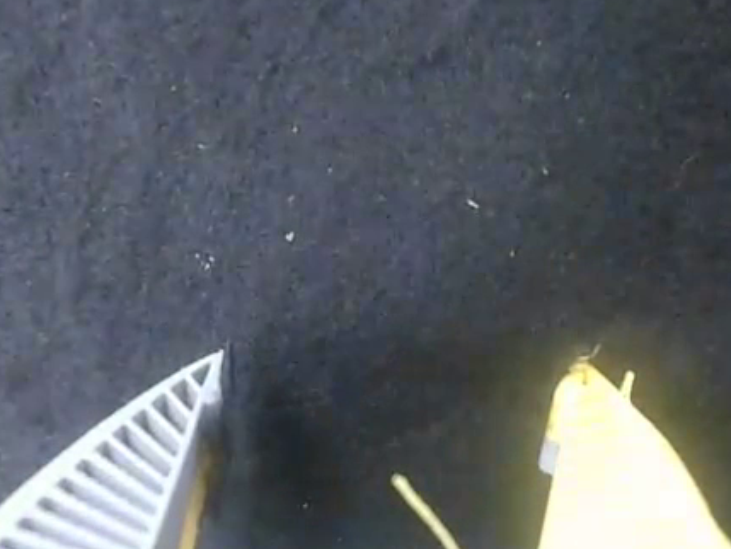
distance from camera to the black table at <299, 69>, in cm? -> The black table at <299, 69> appears at a camera distance of 14 cm.
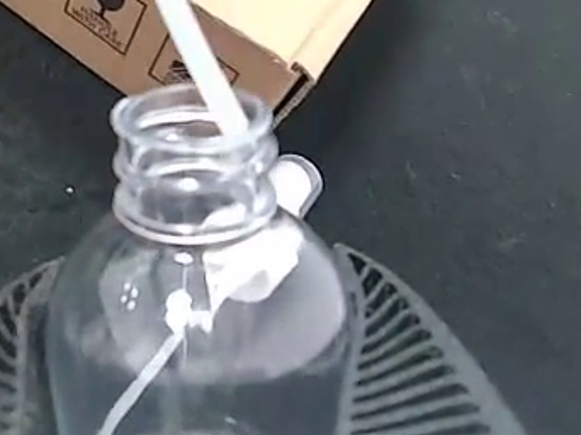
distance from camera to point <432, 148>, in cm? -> Point <432, 148> appears at a camera distance of 28 cm.
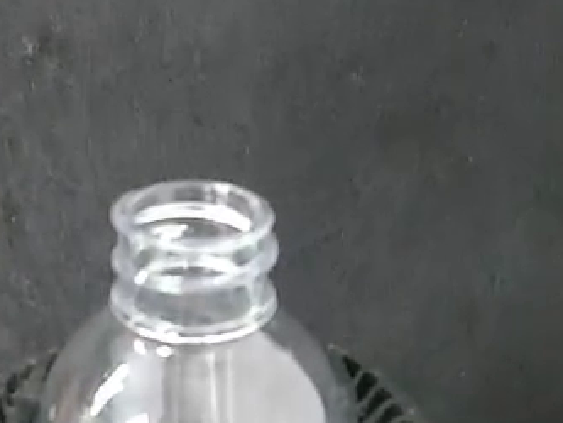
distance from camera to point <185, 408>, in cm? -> Point <185, 408> appears at a camera distance of 10 cm.
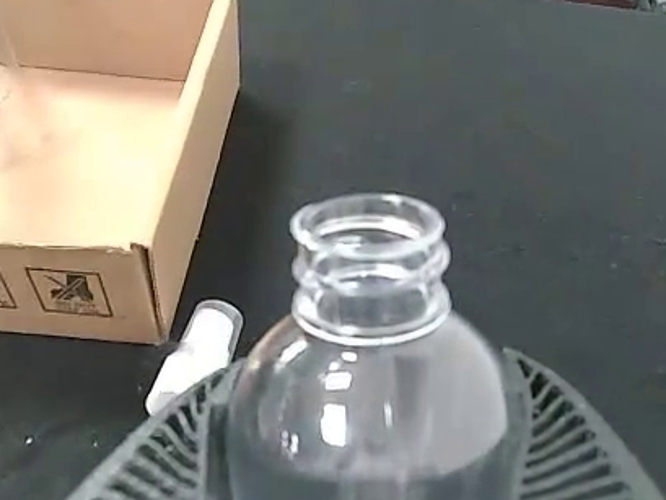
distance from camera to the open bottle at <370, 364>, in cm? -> The open bottle at <370, 364> appears at a camera distance of 10 cm.
